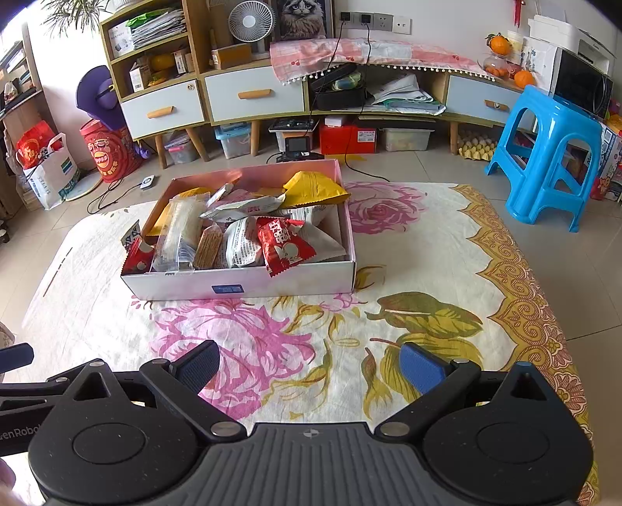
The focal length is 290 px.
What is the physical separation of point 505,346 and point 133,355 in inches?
15.16

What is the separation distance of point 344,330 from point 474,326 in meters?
0.133

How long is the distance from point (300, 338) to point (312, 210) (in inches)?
5.04

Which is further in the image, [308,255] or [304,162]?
[304,162]

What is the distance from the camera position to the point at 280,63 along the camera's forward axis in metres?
0.809

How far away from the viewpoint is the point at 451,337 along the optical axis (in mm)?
252

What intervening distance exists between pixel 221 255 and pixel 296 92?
0.895m

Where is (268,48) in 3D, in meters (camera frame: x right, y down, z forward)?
(-0.180, -0.933, 0.908)

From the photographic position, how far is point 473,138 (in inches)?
43.18

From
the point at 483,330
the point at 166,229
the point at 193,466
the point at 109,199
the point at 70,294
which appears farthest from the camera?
the point at 109,199

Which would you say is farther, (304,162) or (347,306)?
(304,162)

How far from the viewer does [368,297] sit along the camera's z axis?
0.941 ft

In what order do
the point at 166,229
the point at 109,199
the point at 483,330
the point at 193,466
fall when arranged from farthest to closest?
the point at 109,199, the point at 166,229, the point at 483,330, the point at 193,466

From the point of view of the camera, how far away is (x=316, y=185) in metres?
0.310

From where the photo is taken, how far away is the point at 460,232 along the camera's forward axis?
34.2 cm

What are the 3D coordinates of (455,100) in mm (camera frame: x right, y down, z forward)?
(558, -680, 875)

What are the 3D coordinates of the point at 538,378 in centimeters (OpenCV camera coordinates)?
(7.1, 3.3, 6.6)

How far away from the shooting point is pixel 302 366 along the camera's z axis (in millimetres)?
245

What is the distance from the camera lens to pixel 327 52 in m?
0.796

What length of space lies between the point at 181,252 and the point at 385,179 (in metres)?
0.878

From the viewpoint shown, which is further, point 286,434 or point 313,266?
point 313,266

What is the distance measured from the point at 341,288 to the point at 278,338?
7.9 cm

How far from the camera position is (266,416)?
217 mm
